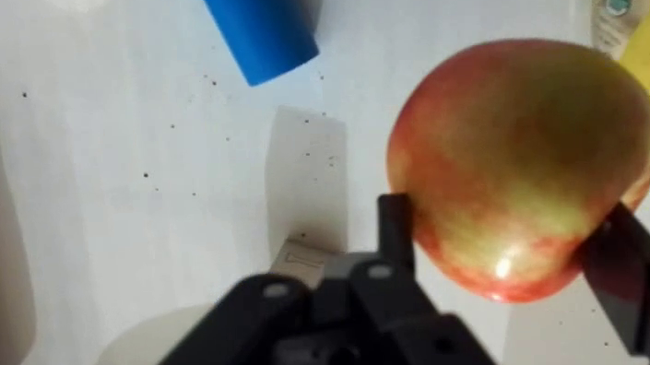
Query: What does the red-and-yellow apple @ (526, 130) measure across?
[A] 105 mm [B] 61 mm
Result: B
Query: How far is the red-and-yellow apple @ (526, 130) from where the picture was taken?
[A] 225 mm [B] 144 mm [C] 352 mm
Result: B
